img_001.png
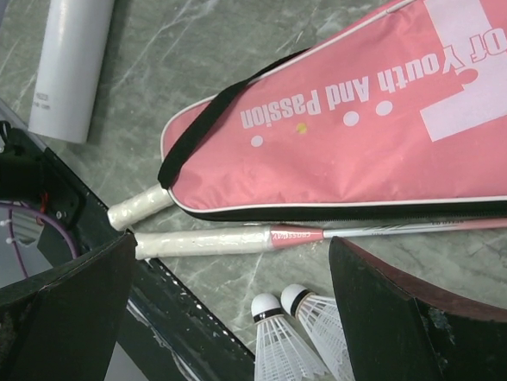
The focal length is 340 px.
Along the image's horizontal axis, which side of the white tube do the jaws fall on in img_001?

right

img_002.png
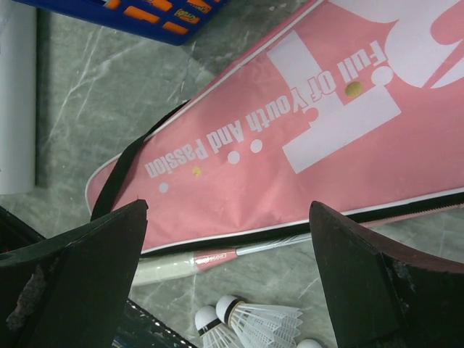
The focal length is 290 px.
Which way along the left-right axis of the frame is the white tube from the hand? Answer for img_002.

left

